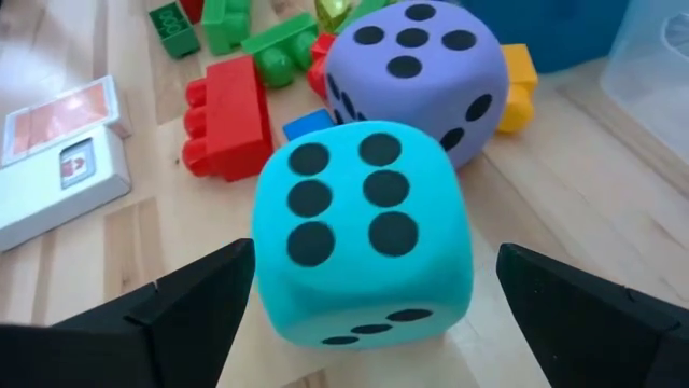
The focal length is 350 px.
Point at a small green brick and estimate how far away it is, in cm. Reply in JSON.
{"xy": [176, 32], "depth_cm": 32.9}
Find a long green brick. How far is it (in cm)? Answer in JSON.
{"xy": [226, 17], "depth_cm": 31.8}
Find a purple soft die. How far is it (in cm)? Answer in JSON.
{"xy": [417, 68], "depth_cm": 16.8}
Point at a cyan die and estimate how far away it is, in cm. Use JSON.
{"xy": [362, 243], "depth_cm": 10.3}
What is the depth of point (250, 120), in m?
0.234
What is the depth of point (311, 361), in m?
0.176
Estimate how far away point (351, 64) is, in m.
0.177
